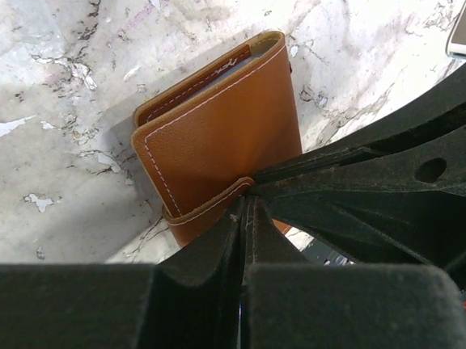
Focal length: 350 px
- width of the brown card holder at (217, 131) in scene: 5 cm
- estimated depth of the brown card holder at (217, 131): 13 cm
